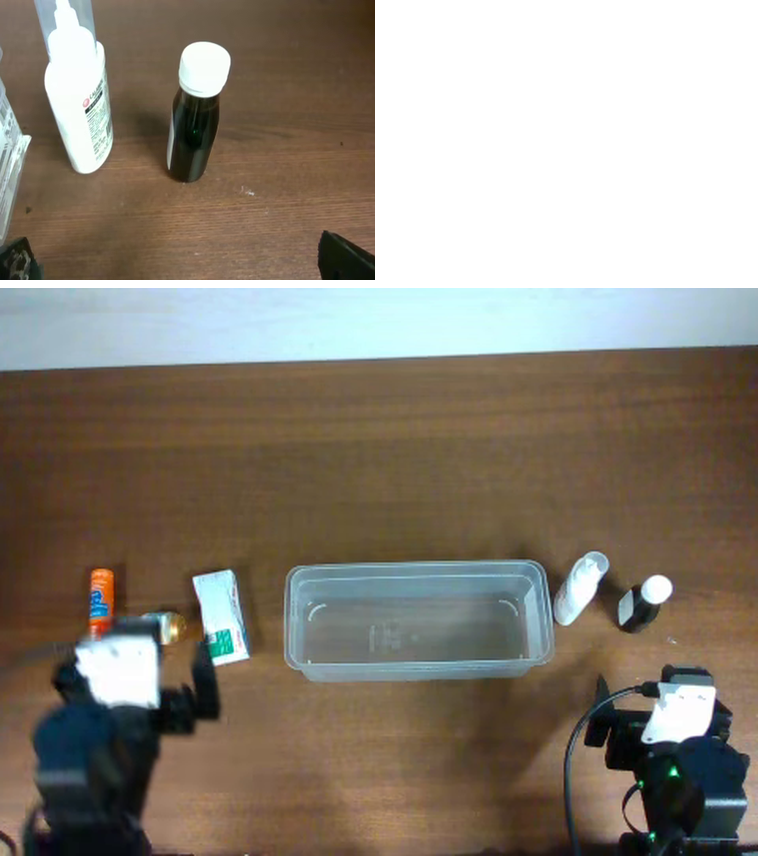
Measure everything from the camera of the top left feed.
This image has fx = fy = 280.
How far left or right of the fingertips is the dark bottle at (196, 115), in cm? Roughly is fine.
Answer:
2 right
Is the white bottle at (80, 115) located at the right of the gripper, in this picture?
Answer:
No.
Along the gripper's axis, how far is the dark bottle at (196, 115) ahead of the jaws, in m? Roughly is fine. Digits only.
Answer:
0.10
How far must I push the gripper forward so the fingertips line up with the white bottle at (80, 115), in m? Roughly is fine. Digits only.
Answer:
0.10
